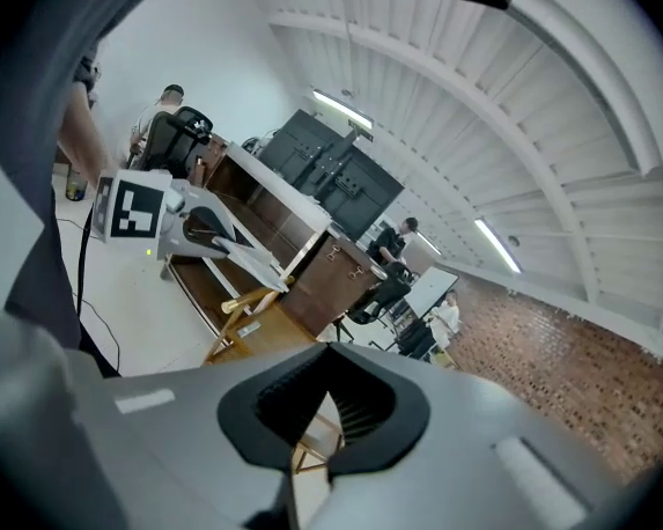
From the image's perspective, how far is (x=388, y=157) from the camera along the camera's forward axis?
3.29 m

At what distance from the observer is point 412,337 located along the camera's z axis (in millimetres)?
2801

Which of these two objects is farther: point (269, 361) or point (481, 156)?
point (481, 156)

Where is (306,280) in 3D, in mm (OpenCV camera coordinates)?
(-110, 68, 752)

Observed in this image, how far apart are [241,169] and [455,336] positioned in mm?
4195

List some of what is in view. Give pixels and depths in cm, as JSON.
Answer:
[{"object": "slipper", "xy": [252, 264], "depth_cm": 27.7}]

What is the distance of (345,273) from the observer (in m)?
0.70

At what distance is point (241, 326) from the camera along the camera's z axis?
515mm

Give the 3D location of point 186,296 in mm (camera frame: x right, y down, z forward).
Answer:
(-909, 212, 914)

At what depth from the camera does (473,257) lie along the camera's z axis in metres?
3.88

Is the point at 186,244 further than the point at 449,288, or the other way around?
the point at 449,288

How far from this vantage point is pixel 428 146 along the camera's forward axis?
2.10m

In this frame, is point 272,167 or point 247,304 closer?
point 247,304

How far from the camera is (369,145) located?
10.795 feet

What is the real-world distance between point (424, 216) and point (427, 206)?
0.71 metres

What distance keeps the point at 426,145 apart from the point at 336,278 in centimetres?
270.7

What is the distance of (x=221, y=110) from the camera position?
172.8 centimetres

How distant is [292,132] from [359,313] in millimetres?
1884
